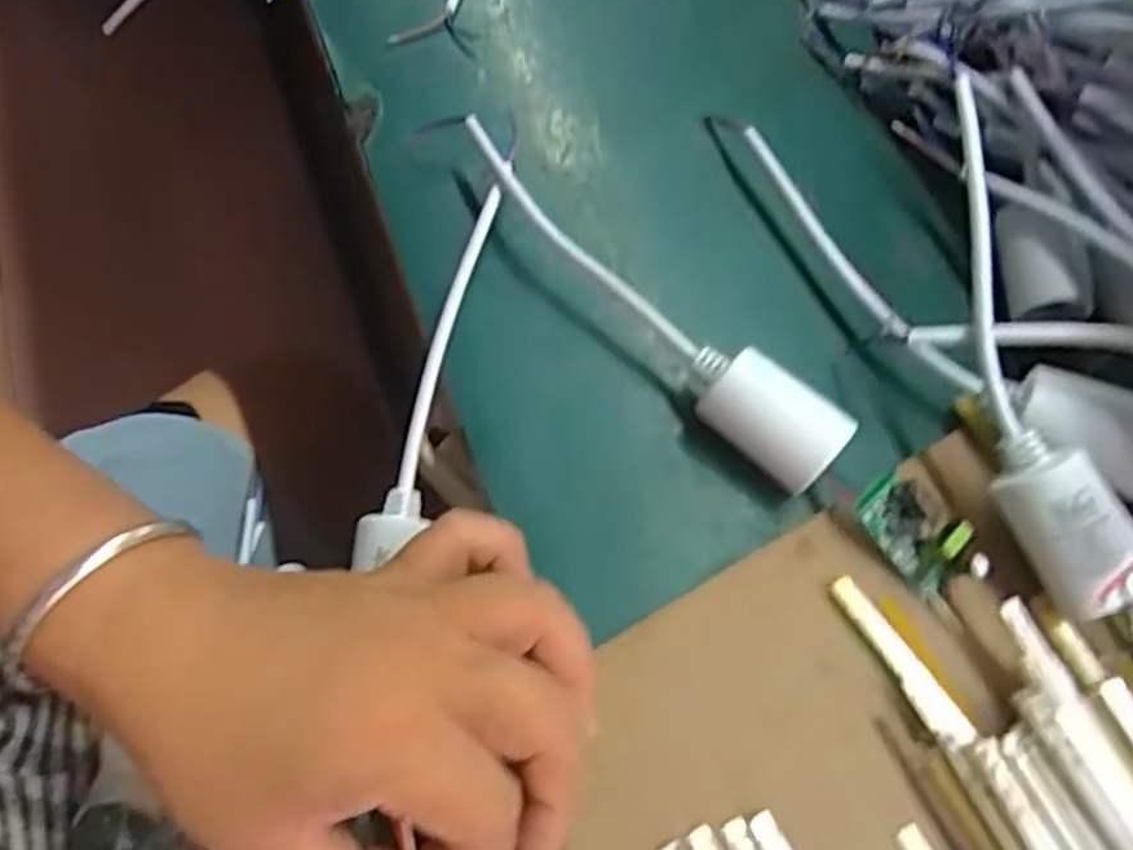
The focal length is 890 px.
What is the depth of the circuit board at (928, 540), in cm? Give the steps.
Endpoints: (889, 474), (982, 575)
True size ≈ 4.2 cm
Size in the image = √((982 − 889)² + (575 − 474)²) = 137 px
Distance from the camera = focal length × true size / size in the image = 890 × 4.2 / 137 = 27.3 cm
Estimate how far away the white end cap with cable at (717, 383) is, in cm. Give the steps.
Endpoints: (464, 126), (853, 437)
True size ≈ 17.7 cm
Size in the image = √((853 − 464)² + (437 − 126)²) = 498 px
Distance from the camera = focal length × true size / size in the image = 890 × 17.7 / 498 = 31.6 cm
